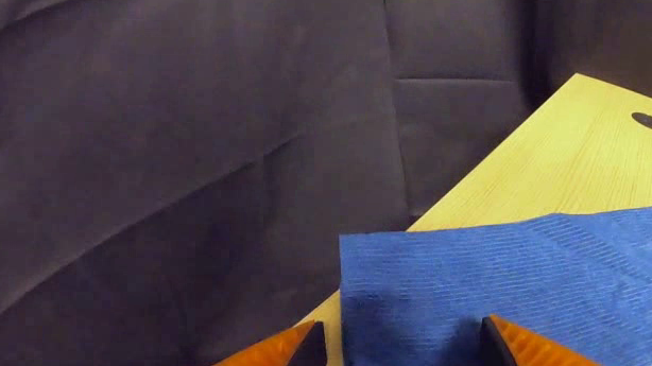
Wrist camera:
Which sits further from the lens, the desk at pixel (569, 156) or point (261, 24)? Use a full sentence.
Answer:
Of point (261, 24) and the desk at pixel (569, 156), the one sitting further away is point (261, 24).
Of point (400, 334) and point (244, 121), which one is farther from the camera? Use a full sentence.
Answer:
Seen from the camera, of point (244, 121) and point (400, 334) the further one is point (244, 121).
Work out how far point (606, 253) is from the camera's viewpoint. Measure in cm. Use a full sentence.
Answer:
The camera sees point (606, 253) at a depth of 15 centimetres.
